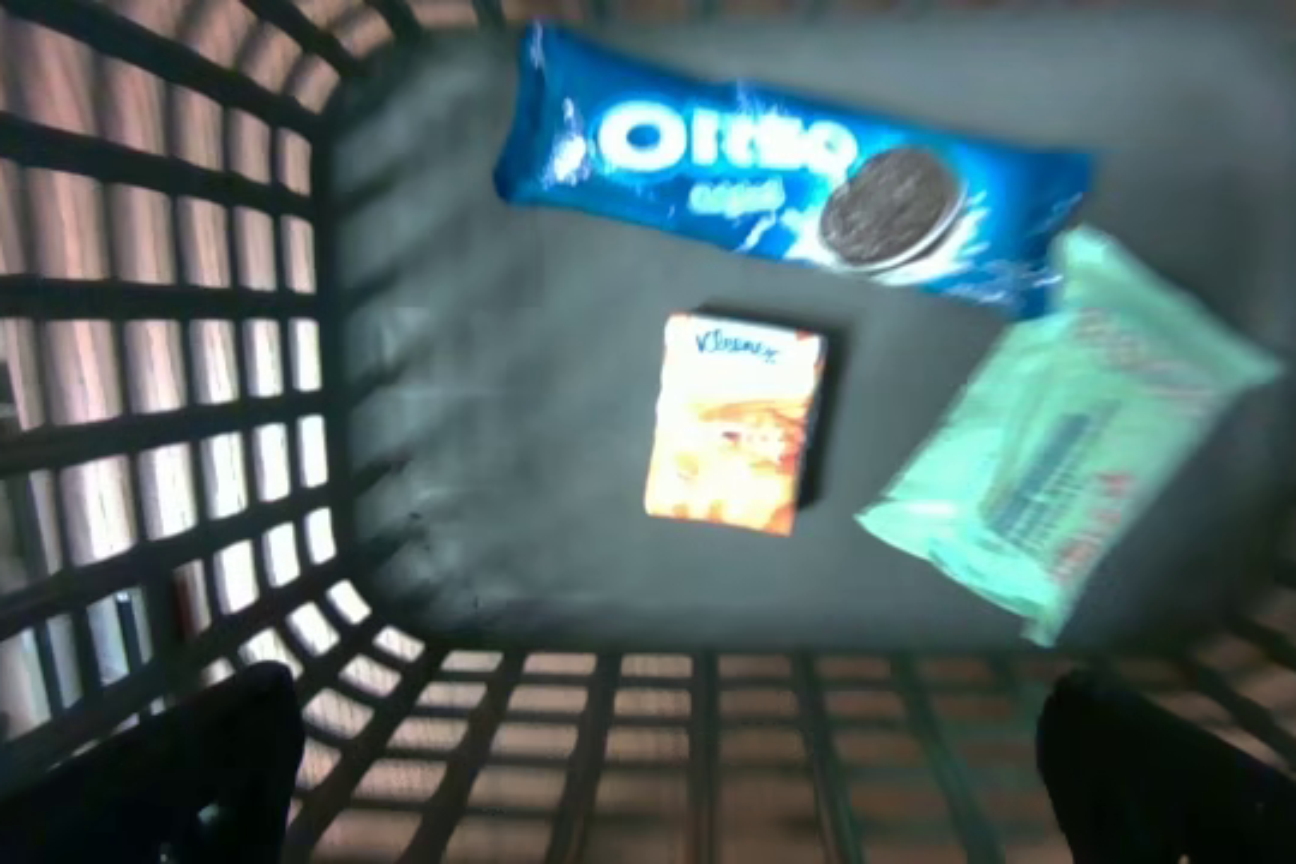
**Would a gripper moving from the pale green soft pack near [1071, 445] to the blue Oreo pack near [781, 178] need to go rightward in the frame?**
No

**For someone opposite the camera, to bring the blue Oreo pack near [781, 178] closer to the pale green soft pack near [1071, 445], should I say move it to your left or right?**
Left

